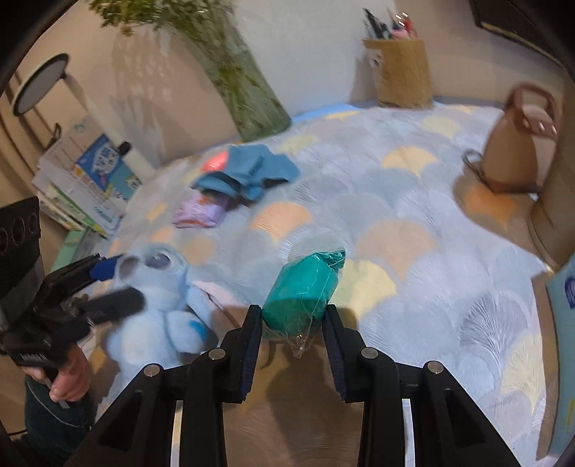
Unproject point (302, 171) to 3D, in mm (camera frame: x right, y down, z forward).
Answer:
(14, -91, 230)

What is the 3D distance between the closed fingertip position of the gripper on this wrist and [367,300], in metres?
0.049

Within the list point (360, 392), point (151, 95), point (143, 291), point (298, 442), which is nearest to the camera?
point (360, 392)

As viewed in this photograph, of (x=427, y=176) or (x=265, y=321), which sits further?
(x=427, y=176)

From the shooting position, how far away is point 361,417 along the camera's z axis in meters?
0.094

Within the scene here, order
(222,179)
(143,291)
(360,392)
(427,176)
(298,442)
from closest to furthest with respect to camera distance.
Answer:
(360,392)
(298,442)
(143,291)
(427,176)
(222,179)

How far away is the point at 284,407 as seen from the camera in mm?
113

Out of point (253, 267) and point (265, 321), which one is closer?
point (265, 321)

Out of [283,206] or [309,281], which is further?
[283,206]

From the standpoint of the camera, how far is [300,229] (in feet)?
0.608

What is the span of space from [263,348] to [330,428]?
0.070 meters

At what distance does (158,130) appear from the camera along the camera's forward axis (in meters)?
0.394

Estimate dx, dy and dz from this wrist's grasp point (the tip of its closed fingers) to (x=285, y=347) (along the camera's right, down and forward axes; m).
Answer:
(-0.004, 0.024, 0.006)

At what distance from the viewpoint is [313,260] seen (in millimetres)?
120

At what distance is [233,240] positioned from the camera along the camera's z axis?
0.686ft

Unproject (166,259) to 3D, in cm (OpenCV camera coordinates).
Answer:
(-9.5, 0.4, 15.2)

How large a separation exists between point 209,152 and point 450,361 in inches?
18.84

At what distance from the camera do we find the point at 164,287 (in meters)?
0.130

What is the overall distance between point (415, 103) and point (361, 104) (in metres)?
0.107

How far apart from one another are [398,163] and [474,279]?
5.15 inches

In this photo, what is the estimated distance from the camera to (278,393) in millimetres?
119

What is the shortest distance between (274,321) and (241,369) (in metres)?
0.041

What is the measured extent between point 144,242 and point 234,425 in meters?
0.292

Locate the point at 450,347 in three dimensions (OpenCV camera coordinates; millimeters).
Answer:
(92, 53, 94)

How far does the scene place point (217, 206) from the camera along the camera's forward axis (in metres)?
0.227

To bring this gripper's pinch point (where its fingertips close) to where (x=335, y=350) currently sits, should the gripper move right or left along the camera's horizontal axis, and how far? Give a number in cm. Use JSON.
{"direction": "right", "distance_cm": 1.9}

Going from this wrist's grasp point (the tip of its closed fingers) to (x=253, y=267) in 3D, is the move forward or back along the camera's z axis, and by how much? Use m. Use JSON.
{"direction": "forward", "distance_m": 0.052}
